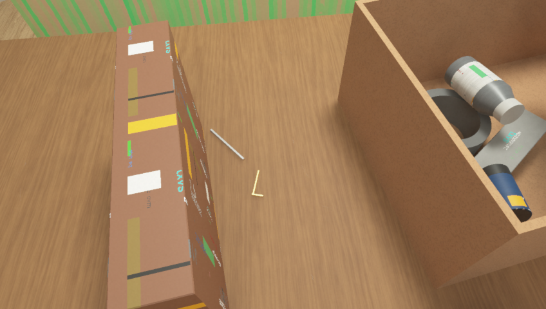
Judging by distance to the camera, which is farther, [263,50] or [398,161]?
[263,50]

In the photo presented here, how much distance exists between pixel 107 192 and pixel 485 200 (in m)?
0.440

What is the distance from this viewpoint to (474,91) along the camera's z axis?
0.437 metres

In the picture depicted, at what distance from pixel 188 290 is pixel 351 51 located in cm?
36.0

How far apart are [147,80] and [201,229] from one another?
14.6 centimetres

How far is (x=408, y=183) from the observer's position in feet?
1.284

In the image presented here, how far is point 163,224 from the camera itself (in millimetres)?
241

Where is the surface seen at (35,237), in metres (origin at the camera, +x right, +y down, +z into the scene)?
(-0.300, 0.105, 0.440)

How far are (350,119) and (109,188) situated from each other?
13.99 inches

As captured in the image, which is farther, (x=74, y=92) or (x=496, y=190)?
(x=74, y=92)

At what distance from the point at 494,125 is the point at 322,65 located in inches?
11.00

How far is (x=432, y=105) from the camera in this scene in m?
0.319

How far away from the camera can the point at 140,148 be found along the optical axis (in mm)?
279

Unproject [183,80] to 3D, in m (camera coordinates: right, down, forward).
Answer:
(-0.103, -0.084, 0.398)

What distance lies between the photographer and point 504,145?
44.5cm

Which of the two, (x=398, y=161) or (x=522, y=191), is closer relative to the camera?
(x=398, y=161)

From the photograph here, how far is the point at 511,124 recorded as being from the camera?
46.3cm

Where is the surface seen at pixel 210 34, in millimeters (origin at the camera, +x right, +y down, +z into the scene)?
(-117, -226, 656)

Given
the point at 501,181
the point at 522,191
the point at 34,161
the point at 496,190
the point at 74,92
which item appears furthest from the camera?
the point at 74,92

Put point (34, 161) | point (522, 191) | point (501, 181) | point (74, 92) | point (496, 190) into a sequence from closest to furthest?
point (496, 190) → point (501, 181) → point (522, 191) → point (34, 161) → point (74, 92)

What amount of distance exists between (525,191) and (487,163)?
0.248 feet

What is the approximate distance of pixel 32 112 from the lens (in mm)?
559

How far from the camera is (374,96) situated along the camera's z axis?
423mm
